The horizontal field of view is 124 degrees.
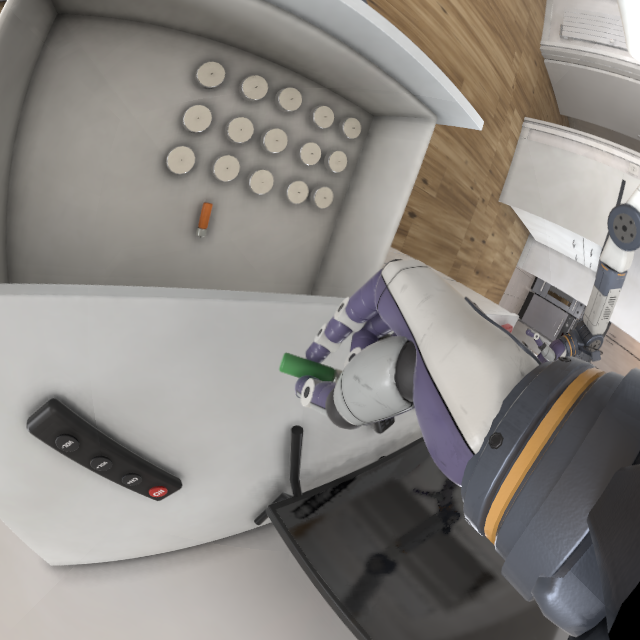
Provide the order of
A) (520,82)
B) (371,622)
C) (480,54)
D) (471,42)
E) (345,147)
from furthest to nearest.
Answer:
1. (520,82)
2. (480,54)
3. (471,42)
4. (345,147)
5. (371,622)

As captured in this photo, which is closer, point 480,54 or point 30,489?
point 30,489

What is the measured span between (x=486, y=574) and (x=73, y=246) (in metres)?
0.797

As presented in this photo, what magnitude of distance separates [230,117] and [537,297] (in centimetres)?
454.9

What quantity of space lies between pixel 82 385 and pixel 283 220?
367 mm

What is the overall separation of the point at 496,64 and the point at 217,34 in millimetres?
2012

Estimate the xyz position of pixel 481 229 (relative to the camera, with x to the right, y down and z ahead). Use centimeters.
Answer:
(120.1, -67.3, 190.5)

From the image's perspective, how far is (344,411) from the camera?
0.393ft

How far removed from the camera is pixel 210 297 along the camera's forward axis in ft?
0.694

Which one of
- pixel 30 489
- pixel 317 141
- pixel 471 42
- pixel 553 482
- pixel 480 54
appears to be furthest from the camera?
pixel 480 54

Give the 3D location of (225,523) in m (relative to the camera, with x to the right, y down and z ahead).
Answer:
(-0.165, 0.356, 0.414)

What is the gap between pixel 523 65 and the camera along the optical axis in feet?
4.115

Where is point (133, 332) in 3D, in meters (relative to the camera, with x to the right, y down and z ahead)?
(-0.134, 0.009, 0.184)

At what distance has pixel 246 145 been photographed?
35.1cm

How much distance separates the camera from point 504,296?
9.690 feet

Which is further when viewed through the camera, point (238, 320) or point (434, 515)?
point (434, 515)

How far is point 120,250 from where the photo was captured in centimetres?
32.7

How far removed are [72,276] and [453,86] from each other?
0.545m

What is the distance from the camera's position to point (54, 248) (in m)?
0.266

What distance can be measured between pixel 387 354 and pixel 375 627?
15.75 inches

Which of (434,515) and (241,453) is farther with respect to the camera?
(434,515)

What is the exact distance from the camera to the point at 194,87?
0.268 meters

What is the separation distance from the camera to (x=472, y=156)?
144.7cm
